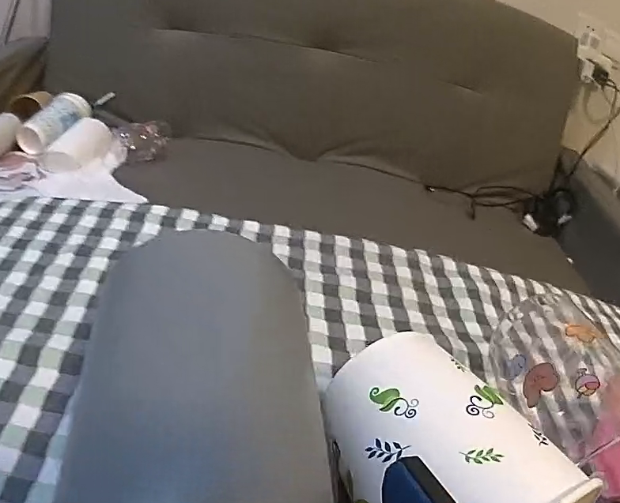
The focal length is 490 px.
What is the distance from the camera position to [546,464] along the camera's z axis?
0.105m

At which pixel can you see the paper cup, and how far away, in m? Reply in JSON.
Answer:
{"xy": [450, 437], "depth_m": 0.117}

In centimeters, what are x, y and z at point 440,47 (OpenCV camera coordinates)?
(29.1, -42.6, 93.9)

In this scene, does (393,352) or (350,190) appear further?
(350,190)

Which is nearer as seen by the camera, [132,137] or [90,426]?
[90,426]

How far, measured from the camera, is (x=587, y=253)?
0.898 metres

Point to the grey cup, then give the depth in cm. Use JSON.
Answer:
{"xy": [195, 445], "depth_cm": 8.8}

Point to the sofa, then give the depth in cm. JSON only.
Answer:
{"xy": [283, 97], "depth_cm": 95.5}

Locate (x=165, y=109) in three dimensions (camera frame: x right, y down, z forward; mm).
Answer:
(-280, -298, 940)

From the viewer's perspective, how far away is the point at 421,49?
36.93 inches

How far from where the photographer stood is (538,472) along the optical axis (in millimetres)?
103

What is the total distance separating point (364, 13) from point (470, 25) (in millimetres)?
230

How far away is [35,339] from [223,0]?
0.894 metres

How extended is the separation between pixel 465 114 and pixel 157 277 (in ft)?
3.239

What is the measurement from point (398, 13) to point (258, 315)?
95.9 centimetres

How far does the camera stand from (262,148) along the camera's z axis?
970 mm

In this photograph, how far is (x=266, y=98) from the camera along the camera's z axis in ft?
3.127

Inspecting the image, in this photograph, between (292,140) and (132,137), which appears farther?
(292,140)

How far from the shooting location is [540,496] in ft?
0.314

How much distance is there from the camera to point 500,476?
10.3cm
